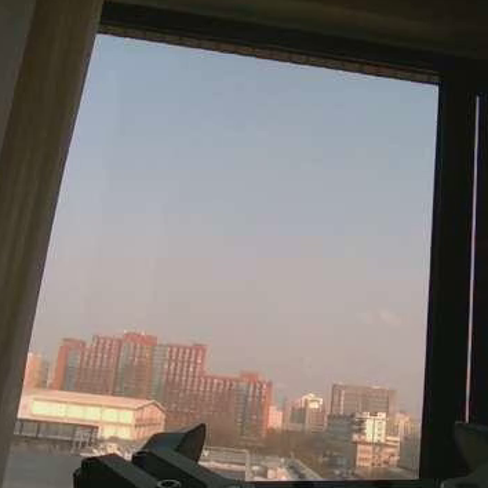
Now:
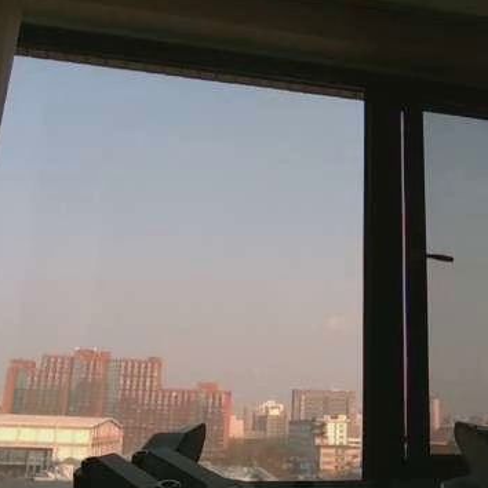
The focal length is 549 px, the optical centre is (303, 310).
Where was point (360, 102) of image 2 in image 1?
[434, 87]
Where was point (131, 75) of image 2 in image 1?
[207, 53]
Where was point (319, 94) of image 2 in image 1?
[393, 77]
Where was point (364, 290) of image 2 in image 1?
[432, 278]
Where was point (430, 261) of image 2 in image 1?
out of view
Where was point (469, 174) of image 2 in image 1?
out of view
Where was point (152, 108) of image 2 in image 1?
[226, 86]
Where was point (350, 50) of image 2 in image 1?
[429, 32]
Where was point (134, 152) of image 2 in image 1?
[207, 130]
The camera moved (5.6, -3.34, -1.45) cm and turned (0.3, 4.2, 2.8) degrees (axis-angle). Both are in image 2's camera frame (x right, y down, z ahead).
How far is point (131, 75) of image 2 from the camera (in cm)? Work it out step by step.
Same point in image 1: (207, 53)
Lens distortion: small
Without the rotation = (207, 53) rotated by (-0.3, -4.2, -2.8) degrees = (153, 58)
Shift in x = 153 - 131 = 22 px
Pixels from centre = 153 - 303 = -150 px
Depth = (focal length · move right - pixels from centre · move ahead) / shift = (549 · 5.6 - (-150) · (-1.45)) / 22 = (3074.4 - 217.5) / 22 = 2856.9 / 22 = 129.9 cm
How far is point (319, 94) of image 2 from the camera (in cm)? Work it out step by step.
Same point in image 1: (393, 77)
Lens distortion: small
Without the rotation = (393, 77) rotated by (-0.3, -4.2, -2.8) degrees = (341, 79)
Shift in x = 341 - 319 = 22 px
Pixels from centre = 341 - 303 = 38 px
Depth = (focal length · move right - pixels from centre · move ahead) / shift = (549 · 5.6 - 38 · (-1.45)) / 22 = (3074.4 - (-55.1)) / 22 = 3129.5 / 22 = 142.2 cm
